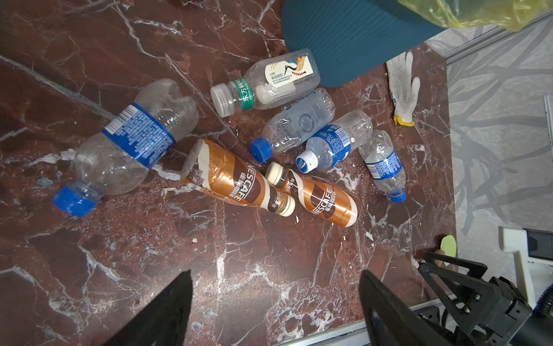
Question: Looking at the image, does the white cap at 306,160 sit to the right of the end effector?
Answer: yes

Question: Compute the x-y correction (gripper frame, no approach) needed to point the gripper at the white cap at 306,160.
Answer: right by 51 mm / down by 33 mm

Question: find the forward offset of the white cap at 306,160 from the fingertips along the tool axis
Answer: 216 mm

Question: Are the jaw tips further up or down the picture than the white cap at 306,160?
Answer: down

